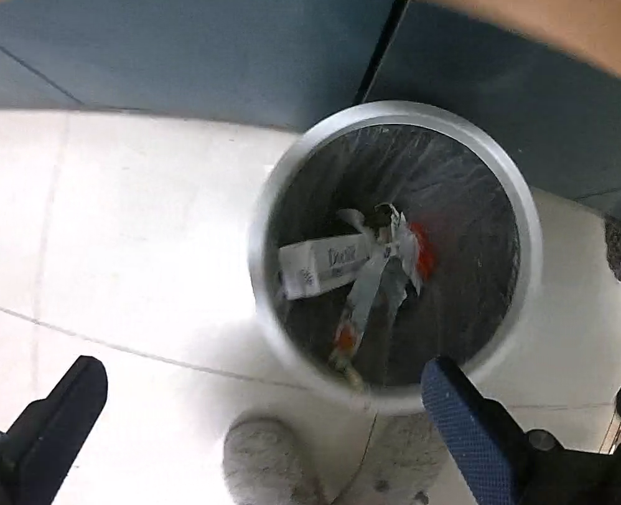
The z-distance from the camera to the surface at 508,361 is 0.58 m.
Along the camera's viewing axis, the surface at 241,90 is 0.37 m out.
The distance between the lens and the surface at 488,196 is 0.33 m.
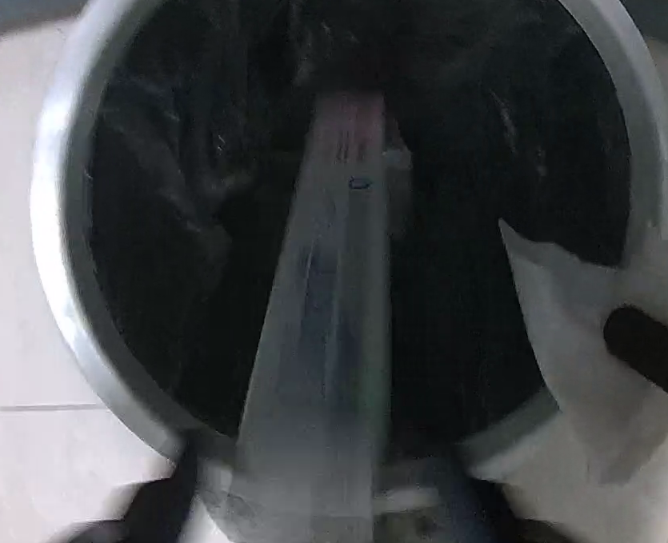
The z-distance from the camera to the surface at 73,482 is 0.46 m.
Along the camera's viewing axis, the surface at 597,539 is 0.59 m out.
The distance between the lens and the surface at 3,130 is 0.36 m.
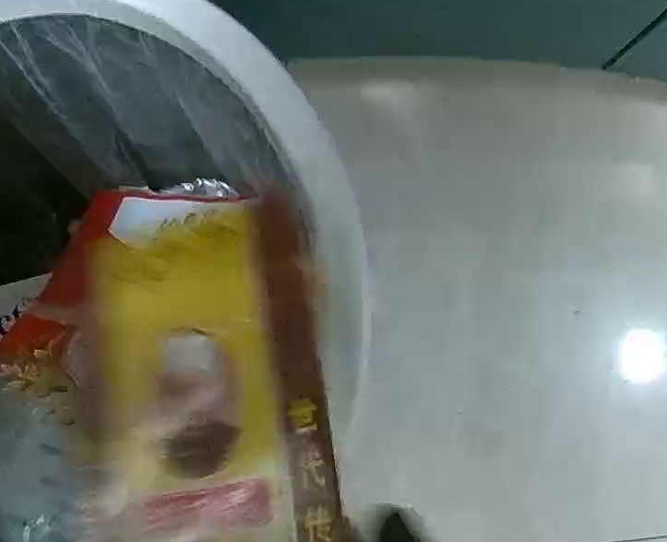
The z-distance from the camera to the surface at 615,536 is 0.39 m.
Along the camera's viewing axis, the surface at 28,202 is 0.27 m out.
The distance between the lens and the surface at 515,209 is 0.38 m.
